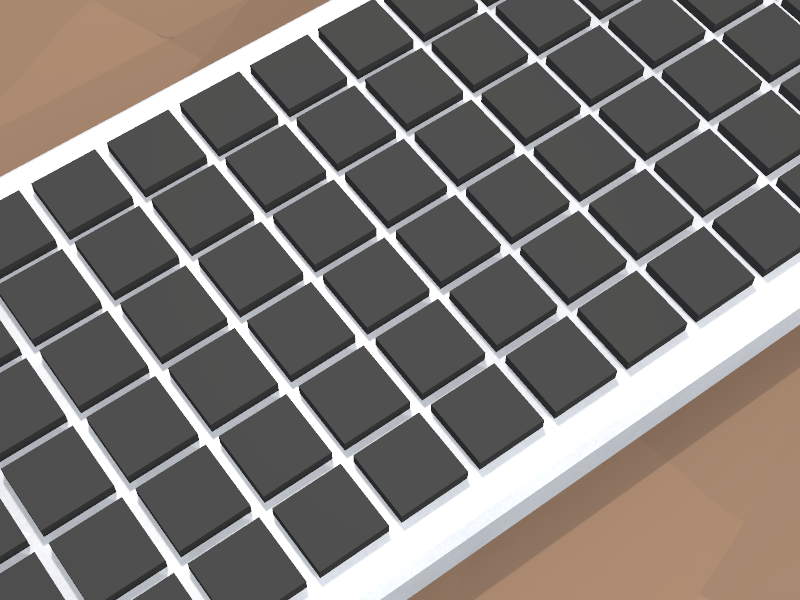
(1) Is the spot at pixel x=711, y=369 less than 0.23 m from the camera?
Solution: Nope.
(2) What distance is there between the spot at pixel x=381, y=407 and the spot at pixel x=625, y=187?
Solution: 0.076 m.
(3) In this picture, how far from the camera is the spot at pixel x=531, y=43?
Solution: 0.348 m.
(4) Find the distance between the spot at pixel x=625, y=187 and the camera.
Solution: 0.325 m.
(5) From the spot at pixel x=66, y=442, how far is the spot at pixel x=129, y=408?
Solution: 0.014 m.
(6) What is the direct line distance between the spot at pixel x=422, y=140 and the spot at pixel x=711, y=369?
Solution: 0.081 m.
